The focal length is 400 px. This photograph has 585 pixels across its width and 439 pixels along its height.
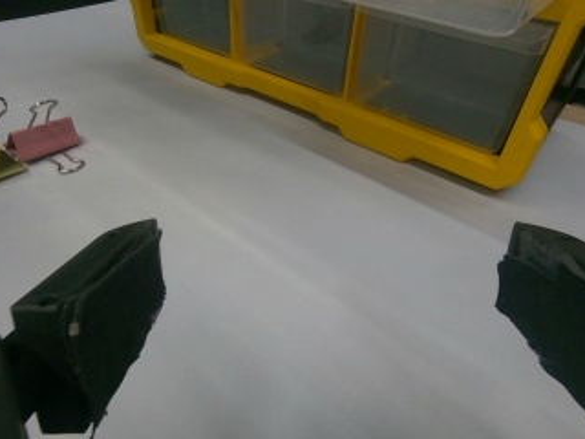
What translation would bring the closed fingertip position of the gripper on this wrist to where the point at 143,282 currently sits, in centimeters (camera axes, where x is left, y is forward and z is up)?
(3.9, -3.0, -0.7)

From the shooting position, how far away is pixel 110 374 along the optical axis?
0.072 m

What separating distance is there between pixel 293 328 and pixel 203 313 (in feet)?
0.142

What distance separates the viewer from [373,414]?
0.158 m

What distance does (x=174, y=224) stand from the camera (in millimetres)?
236

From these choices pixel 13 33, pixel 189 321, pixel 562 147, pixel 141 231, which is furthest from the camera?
pixel 13 33

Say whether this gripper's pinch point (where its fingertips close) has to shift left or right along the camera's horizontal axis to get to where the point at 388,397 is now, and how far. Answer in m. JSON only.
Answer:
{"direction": "right", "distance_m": 0.031}

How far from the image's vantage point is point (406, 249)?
226mm

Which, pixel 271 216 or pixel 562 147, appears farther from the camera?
pixel 562 147

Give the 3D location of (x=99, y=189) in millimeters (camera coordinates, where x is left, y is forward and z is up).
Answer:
(126, 258, 20)

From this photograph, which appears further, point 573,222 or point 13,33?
point 13,33

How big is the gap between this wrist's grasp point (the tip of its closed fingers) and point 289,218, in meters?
0.131

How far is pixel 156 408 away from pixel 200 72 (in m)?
0.317

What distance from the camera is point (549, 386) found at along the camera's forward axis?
16.9cm

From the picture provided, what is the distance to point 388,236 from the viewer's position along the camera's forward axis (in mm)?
234

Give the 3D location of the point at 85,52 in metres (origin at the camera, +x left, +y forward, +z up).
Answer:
(0.229, 0.434, 0.185)

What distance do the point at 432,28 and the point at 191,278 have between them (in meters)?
0.206

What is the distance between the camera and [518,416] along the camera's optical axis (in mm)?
159

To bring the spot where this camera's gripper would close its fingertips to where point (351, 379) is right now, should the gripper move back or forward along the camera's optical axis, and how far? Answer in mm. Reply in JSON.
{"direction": "forward", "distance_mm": 56}

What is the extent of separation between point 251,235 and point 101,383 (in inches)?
6.42

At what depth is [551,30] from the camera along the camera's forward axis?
0.669ft

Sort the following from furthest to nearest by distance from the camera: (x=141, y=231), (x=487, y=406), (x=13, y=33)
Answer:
(x=13, y=33), (x=487, y=406), (x=141, y=231)

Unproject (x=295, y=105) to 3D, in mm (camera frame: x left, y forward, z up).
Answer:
(-2, 336, 97)

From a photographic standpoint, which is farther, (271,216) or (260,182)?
(260,182)

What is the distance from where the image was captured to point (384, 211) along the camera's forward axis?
0.251 m

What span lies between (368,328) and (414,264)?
51 mm
